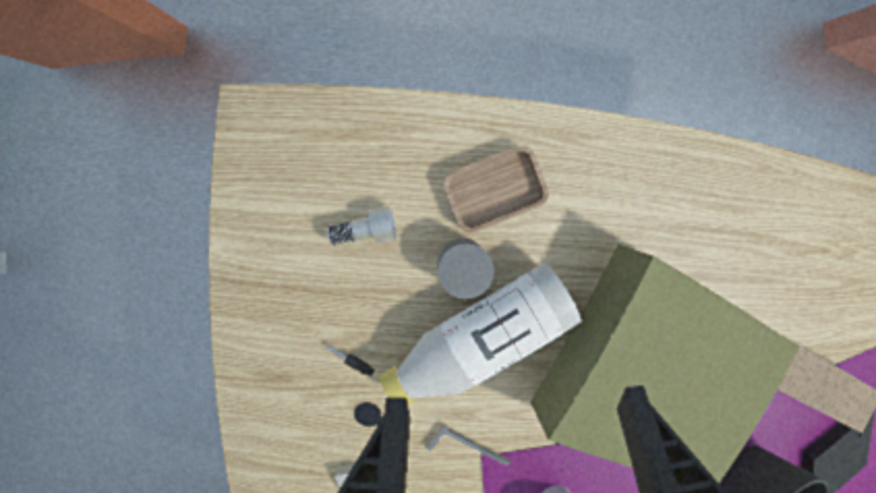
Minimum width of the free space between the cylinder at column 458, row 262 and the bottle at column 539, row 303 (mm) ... 8 mm
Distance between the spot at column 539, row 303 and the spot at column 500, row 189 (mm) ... 89 mm
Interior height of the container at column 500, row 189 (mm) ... 12 mm
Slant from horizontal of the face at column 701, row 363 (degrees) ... 0°
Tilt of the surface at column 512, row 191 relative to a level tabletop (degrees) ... 0°
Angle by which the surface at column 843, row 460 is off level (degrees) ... 0°
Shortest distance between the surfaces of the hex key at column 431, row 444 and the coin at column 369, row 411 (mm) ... 43 mm
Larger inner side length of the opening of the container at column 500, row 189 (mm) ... 62 mm
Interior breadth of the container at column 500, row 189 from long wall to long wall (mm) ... 39 mm
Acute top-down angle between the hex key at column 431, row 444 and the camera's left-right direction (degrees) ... 34°
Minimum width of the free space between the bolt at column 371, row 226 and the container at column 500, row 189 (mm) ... 40 mm
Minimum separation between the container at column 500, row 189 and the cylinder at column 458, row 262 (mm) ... 6 mm
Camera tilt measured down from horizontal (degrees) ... 82°
